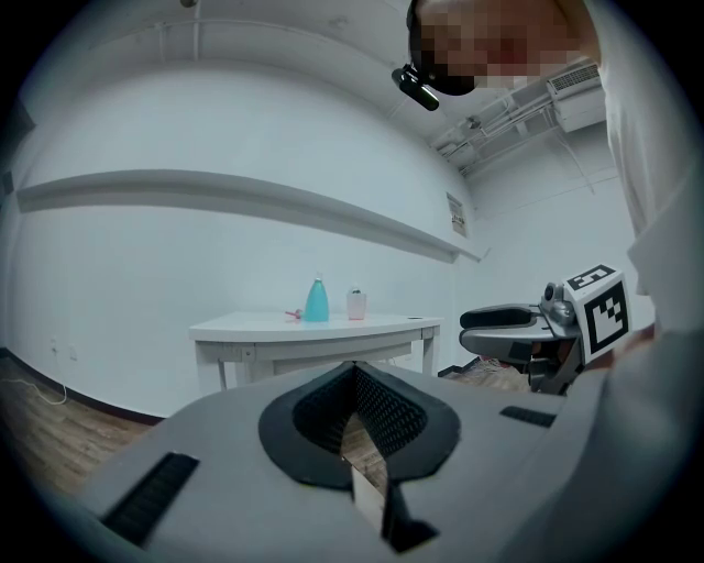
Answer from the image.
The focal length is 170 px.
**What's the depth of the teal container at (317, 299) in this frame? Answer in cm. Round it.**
53 cm.

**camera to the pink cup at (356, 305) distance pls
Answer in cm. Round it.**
I'd say 60 cm.

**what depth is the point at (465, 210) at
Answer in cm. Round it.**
Maybe 208 cm.

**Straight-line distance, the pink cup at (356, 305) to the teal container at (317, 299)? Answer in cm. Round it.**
Roughly 15 cm.

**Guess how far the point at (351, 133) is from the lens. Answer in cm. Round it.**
Maybe 114 cm.

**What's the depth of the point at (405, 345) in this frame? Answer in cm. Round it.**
Looks like 55 cm.

